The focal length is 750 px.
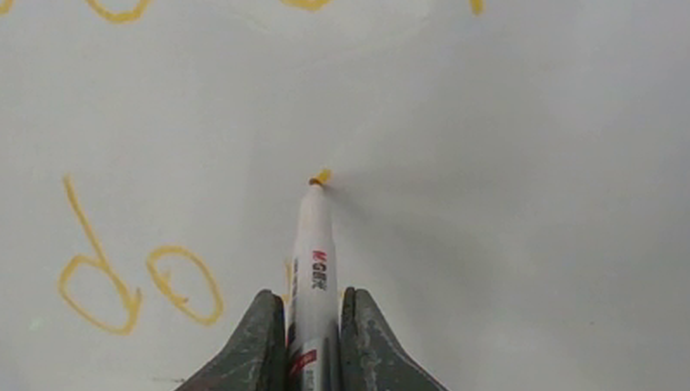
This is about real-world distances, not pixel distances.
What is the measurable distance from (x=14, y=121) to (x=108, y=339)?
0.289 ft

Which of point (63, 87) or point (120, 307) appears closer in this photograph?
point (63, 87)

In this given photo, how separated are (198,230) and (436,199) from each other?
77mm

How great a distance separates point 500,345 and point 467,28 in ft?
0.316

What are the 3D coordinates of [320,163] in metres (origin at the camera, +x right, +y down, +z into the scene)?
(-0.007, -0.009, 0.204)

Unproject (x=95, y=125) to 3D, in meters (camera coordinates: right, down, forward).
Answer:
(-0.073, -0.021, 0.220)

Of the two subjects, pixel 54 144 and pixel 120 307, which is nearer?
pixel 54 144

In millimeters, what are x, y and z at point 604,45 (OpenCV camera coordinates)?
(57, -33, 165)

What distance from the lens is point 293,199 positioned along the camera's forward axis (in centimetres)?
21.4

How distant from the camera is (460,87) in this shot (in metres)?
0.180

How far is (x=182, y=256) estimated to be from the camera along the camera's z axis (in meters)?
0.238

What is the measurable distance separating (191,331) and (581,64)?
0.157 meters

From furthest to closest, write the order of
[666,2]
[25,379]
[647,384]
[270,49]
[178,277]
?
[25,379]
[178,277]
[647,384]
[270,49]
[666,2]

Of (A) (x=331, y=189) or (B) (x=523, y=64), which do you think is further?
(A) (x=331, y=189)

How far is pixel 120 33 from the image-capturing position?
201 millimetres

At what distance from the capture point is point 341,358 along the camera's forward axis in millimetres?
120

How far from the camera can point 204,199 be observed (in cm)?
22.3

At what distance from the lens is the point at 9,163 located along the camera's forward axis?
239mm

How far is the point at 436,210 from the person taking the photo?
0.660ft

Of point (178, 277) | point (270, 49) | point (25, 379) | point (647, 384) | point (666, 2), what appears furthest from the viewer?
point (25, 379)

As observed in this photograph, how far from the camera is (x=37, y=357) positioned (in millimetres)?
290

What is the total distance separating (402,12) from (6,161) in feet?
0.464

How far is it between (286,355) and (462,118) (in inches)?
3.52
